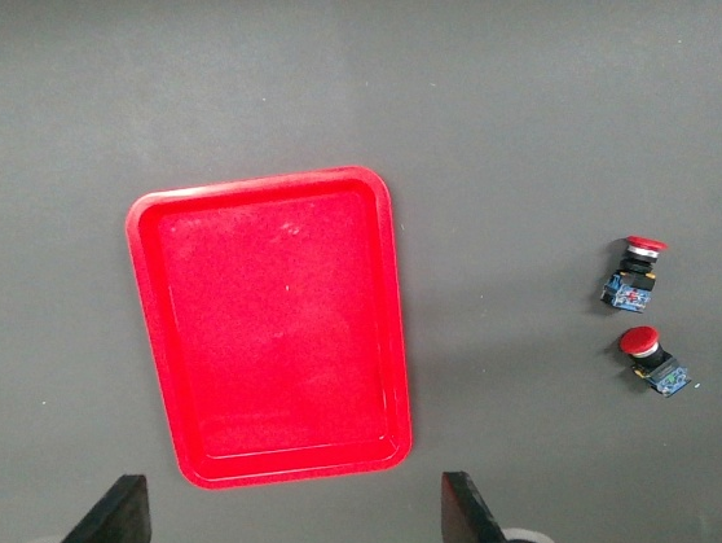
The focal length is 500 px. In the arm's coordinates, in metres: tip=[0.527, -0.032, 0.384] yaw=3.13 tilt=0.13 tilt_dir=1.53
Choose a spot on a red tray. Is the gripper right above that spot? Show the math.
Red tray: at (267, 324)
Going straight down, the gripper lands at: (320, 296)
Gap right in the picture: about -0.060 m
Gap up in the picture: about -0.031 m
Picture right, in the arm's axes = (cos(yaw), sin(yaw)) = (cos(3.13), sin(3.13)) = (-1.000, 0.012)
Picture up, in the arm's axes = (-sin(yaw), cos(yaw)) = (-0.012, -1.000)
Move = gap right * picture right + gap up * picture up = -0.060 * (-1.000, 0.012) + (-0.031) * (-0.012, -1.000) = (0.060, 0.030) m
New position = tip + move = (0.527, -0.032) + (0.060, 0.030) = (0.587, -0.002) m
Distance to move = sqrt(0.060^2 + 0.030^2) = 0.067 m
Lined up (within 0.02 m)? 0.067 >= 0.02, so no
